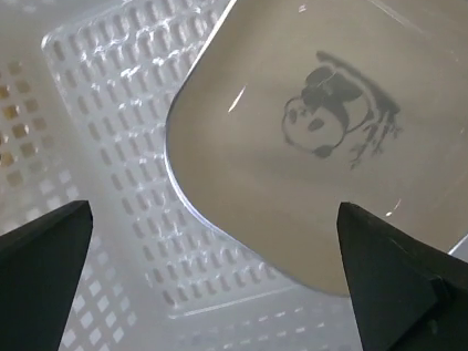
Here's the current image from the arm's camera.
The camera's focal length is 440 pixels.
> How should I move, left or right, to get my gripper in line with the plastic bin near (38,24)?
Left
